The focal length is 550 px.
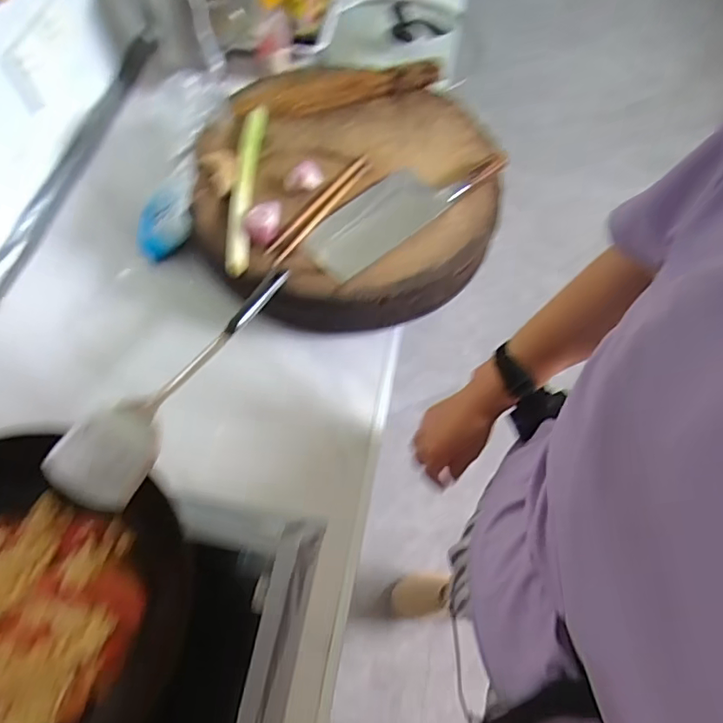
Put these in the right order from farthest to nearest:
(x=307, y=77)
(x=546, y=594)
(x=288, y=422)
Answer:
(x=307, y=77)
(x=288, y=422)
(x=546, y=594)

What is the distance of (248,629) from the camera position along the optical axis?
0.61 metres

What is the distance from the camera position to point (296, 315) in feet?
2.52

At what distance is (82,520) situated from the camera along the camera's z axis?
1.955 feet

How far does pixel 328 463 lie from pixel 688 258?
1.760 feet

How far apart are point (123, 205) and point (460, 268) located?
59.2 centimetres

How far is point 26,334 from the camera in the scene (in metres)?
0.79

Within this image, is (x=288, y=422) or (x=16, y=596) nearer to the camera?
(x=16, y=596)

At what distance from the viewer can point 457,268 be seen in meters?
0.76

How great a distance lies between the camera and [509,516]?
465 millimetres

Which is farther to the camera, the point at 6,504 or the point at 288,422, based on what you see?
the point at 288,422

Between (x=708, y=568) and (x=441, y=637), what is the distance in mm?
1217

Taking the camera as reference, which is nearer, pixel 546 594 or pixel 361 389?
pixel 546 594

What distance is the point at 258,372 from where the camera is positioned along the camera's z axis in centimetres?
73.4

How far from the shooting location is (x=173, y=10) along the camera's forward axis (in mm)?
964

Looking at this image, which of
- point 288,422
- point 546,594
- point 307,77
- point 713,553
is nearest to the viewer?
point 713,553

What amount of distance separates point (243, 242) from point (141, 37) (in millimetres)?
629

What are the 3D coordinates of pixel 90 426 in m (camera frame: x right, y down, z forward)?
(-0.262, 0.063, 0.532)

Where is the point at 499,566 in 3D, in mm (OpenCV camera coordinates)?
(113, 168, 450)

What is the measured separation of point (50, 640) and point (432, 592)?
3.490 feet

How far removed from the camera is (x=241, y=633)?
0.61 meters

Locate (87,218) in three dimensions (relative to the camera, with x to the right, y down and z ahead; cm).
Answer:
(-45.7, -23.8, 91.4)

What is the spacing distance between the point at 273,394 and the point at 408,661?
88.1cm
